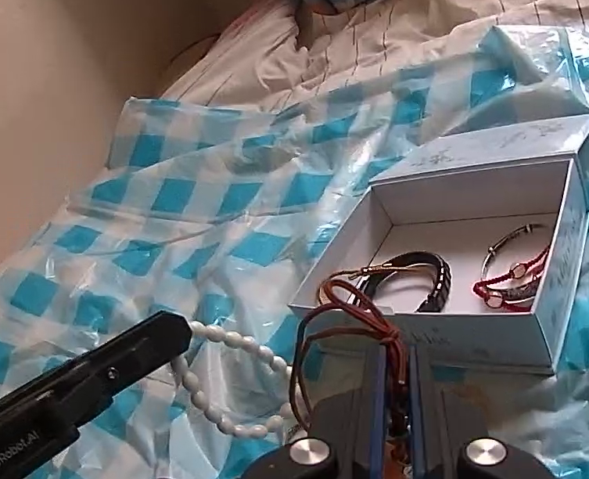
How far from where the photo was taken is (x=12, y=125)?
877 mm

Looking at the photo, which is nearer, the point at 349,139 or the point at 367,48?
the point at 349,139

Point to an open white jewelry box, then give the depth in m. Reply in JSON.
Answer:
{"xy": [560, 264], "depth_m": 0.239}

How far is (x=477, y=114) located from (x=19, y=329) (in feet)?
1.95

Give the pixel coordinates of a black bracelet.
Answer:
[422, 277]

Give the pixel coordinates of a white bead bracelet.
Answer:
(231, 397)

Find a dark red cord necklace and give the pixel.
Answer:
(348,328)

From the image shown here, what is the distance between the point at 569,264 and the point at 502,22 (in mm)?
403

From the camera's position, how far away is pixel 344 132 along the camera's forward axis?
602mm

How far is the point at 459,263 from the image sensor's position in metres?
0.33

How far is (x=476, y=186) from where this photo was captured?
0.34 metres

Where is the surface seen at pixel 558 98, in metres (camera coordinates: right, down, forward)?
(0.248, -0.139, 0.400)

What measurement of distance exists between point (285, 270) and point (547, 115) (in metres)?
0.29

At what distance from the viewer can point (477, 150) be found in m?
0.37

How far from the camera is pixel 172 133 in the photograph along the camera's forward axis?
75.2cm

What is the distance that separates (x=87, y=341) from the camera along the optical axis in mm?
516

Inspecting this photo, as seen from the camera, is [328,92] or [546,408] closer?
[546,408]

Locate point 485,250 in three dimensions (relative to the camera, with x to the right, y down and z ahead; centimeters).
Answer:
(13.6, 0.8, 32.6)

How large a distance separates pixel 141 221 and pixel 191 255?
0.420ft

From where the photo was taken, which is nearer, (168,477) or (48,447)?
(48,447)

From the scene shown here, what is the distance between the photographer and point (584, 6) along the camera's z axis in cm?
45.3
